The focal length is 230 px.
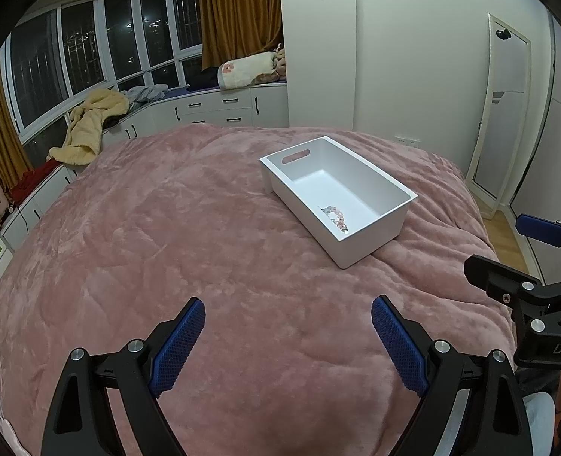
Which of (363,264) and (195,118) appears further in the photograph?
(195,118)

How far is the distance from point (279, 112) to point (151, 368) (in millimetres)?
1736

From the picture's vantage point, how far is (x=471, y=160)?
109.5cm

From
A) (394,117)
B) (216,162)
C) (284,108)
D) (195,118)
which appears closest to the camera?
(216,162)

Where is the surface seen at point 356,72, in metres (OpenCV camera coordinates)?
(0.388, -0.819, 0.956)

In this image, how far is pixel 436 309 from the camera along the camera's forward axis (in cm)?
28.1

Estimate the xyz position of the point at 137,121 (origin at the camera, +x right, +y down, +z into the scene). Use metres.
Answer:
(-1.291, -0.971, 1.615)

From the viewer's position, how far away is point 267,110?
1561 mm

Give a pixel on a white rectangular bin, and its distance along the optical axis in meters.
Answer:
(374, 237), 0.364 meters

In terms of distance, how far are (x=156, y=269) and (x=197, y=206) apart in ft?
0.62

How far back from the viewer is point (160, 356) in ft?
0.22

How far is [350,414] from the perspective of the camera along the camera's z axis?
8.39 inches

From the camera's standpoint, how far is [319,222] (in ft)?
1.18

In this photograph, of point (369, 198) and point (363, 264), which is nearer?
point (363, 264)

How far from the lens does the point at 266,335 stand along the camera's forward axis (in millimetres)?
313

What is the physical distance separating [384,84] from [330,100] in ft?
1.13

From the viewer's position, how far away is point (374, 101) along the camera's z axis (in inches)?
43.74

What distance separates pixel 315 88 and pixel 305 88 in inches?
2.05
